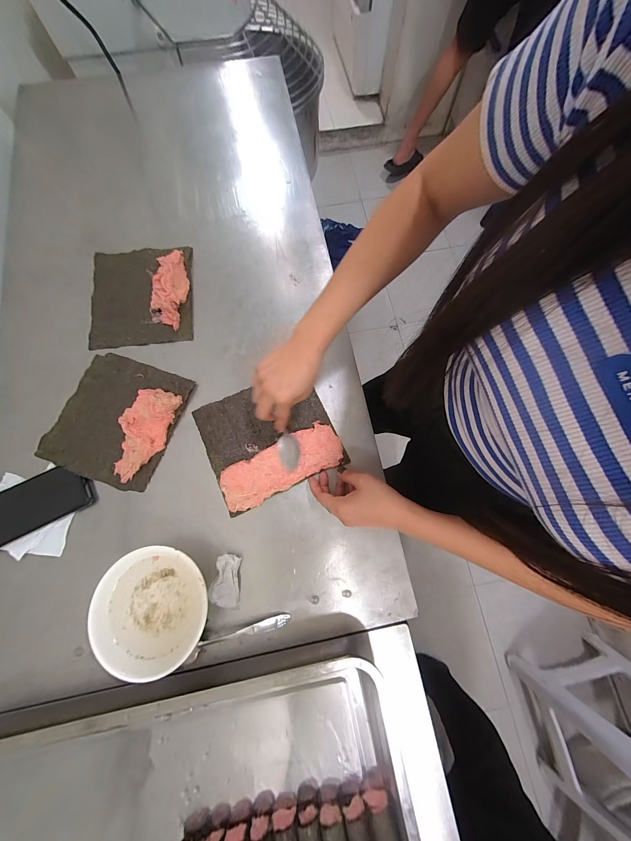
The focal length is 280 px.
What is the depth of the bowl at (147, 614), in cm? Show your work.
Edges: (147, 547), (147, 683)
Actual size ≈ 18.1 cm
Apparent size = 683 − 547 = 136 px
Depth = focal length × actual size ÷ apparent size = 280 × 18.1 ÷ 136 = 37.3 cm
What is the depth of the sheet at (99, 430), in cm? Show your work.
Edges: (142, 363), (87, 478)
Actual size ≈ 20.3 cm
Apparent size = √((142 − 87)² + (478 − 363)²) = 127 px
Depth = focal length × actual size ÷ apparent size = 280 × 20.3 ÷ 127 = 44.8 cm
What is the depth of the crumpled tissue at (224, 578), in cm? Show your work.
Edges: (225, 553), (223, 609)
Actual size ≈ 7.7 cm
Apparent size = √((225 − 223)² + (609 − 553)²) = 56 px
Depth = focal length × actual size ÷ apparent size = 280 × 7.7 ÷ 56 = 38.5 cm
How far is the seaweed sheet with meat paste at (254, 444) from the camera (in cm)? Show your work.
Edges: (210, 464), (328, 416)
Actual size ≈ 20.5 cm
Apparent size = √((328 − 210)² + (464 − 416)²) = 127 px
Depth = focal length × actual size ÷ apparent size = 280 × 20.5 ÷ 127 = 45.2 cm
